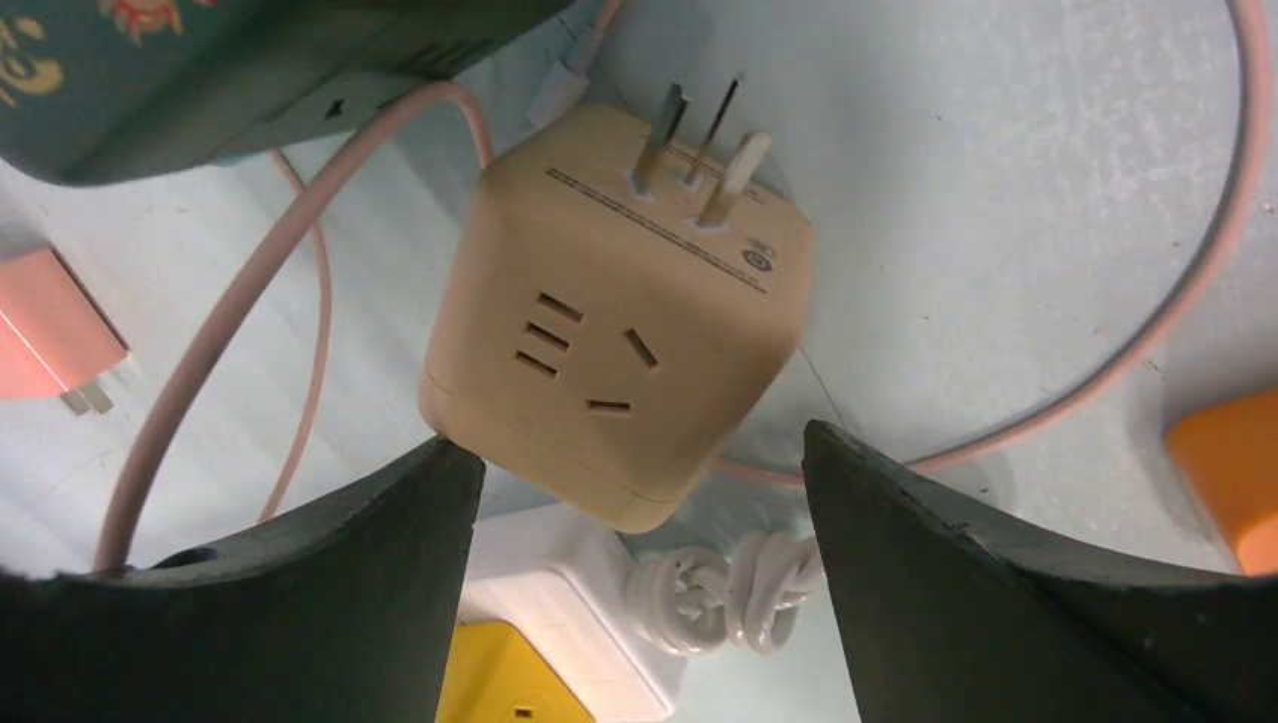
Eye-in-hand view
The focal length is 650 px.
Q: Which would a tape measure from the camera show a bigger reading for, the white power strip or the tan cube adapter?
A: the white power strip
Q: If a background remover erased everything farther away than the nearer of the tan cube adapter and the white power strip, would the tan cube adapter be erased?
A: no
